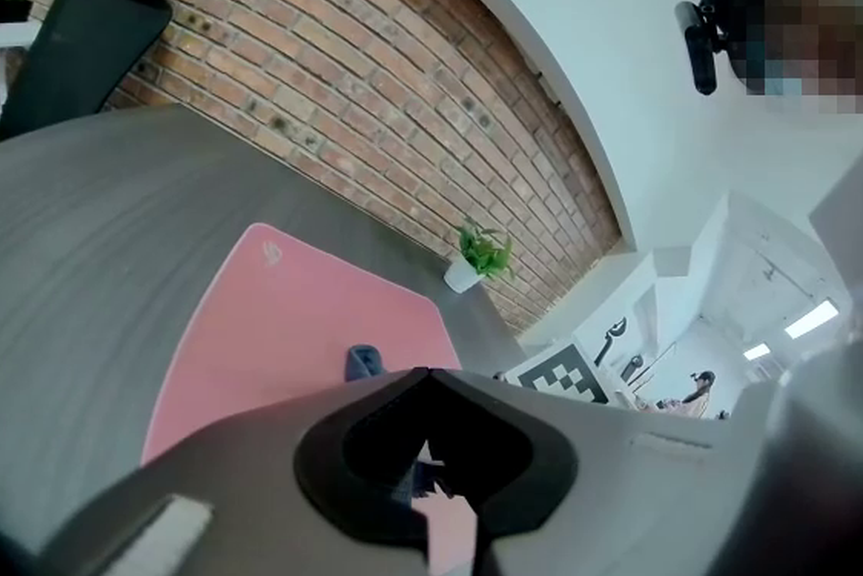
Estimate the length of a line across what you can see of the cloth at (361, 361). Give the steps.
Real span ≈ 4.5 cm
Edges: (344, 365), (382, 357)
Span in pixels = sqrt((382 - 344)^2 + (365 - 357)^2) = 39 px
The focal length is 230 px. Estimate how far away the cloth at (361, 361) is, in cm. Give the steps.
Distance = focal length * real span / span in pixels = 230 * 4.5 / 39 = 26.5 cm
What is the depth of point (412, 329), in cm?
40.5
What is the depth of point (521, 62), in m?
0.54
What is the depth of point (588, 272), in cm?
119.7
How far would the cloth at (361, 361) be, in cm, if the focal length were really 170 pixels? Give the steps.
Distance = focal length * real span / span in pixels = 170 * 4.5 / 39 = 19.6 cm
